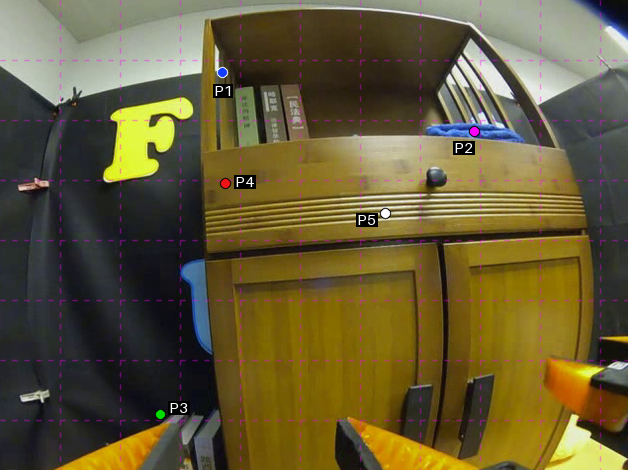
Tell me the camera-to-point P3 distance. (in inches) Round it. 25 inches.
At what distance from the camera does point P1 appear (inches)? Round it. 21 inches.
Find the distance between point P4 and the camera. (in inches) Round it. 14 inches.
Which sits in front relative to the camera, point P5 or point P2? Point P5.
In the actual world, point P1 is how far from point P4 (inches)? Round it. 14 inches.
